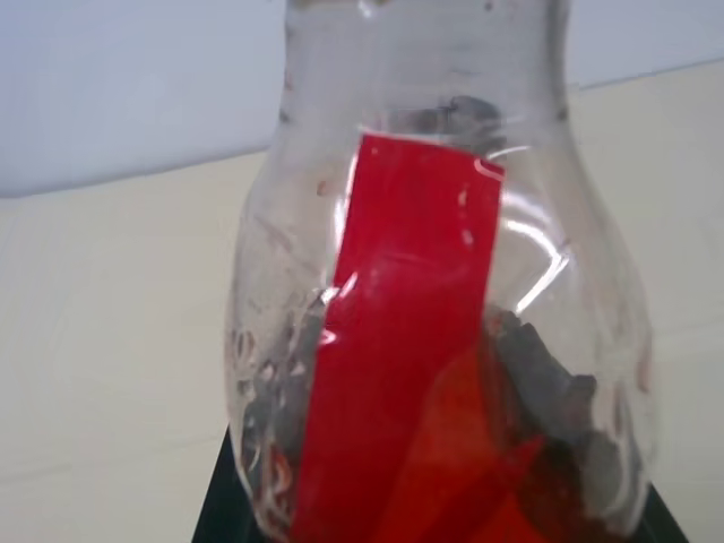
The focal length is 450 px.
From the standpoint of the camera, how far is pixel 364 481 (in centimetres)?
4.5

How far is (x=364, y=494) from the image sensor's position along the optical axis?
0.04 metres

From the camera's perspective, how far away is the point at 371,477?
0.148 feet

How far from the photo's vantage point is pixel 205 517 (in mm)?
57
